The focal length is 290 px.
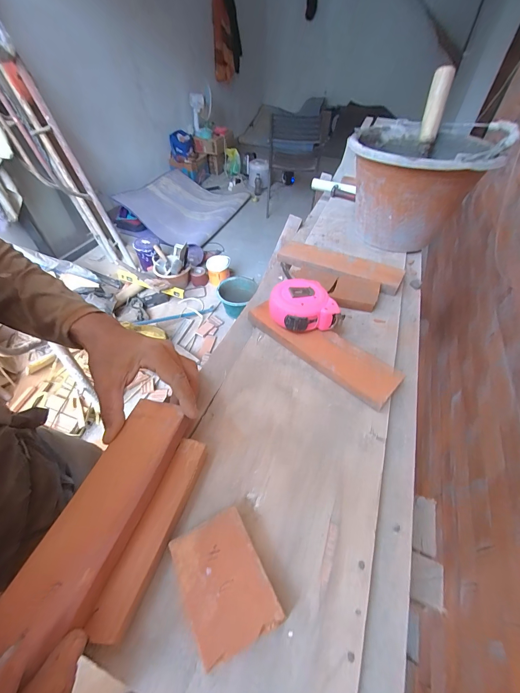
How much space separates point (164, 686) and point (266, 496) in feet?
0.466

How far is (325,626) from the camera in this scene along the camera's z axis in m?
0.221

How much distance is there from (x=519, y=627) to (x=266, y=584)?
1.696 ft

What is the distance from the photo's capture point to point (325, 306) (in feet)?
1.288

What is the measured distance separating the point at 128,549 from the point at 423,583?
283 mm

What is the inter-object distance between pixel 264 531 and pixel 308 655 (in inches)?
3.29

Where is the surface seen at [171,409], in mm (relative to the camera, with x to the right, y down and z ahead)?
(-92, 65, 301)

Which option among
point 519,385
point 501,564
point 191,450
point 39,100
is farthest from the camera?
point 39,100

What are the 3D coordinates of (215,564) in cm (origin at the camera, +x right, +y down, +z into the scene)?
(-3.6, 17.5, 23.4)

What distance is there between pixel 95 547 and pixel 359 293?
17.46 inches

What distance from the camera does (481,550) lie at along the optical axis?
22.14 inches

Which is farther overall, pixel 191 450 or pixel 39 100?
pixel 39 100

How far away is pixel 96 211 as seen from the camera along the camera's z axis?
2.009 meters

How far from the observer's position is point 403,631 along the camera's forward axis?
0.728 feet

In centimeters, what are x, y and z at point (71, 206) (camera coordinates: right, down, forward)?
(-133.2, -98.7, 206.3)

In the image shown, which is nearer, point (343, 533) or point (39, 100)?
point (343, 533)

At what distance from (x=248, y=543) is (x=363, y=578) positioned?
0.323 ft

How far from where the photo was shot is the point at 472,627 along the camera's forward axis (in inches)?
20.53

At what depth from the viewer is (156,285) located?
1877 millimetres

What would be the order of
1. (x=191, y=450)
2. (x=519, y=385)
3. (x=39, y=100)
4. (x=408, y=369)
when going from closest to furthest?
(x=191, y=450) → (x=408, y=369) → (x=519, y=385) → (x=39, y=100)

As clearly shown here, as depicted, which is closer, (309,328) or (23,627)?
(23,627)

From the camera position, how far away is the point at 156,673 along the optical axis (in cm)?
20.9

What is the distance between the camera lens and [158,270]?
6.648 ft
